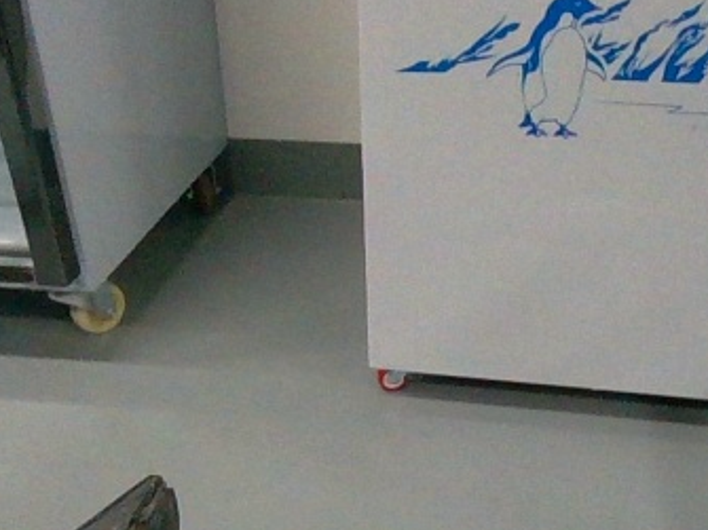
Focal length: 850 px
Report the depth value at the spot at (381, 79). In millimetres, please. 792 mm from the camera.
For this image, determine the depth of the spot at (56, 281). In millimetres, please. 975 mm, roughly.
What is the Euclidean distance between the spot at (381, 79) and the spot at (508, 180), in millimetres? Just about 151 mm.
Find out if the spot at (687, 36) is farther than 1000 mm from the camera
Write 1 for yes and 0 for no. 0
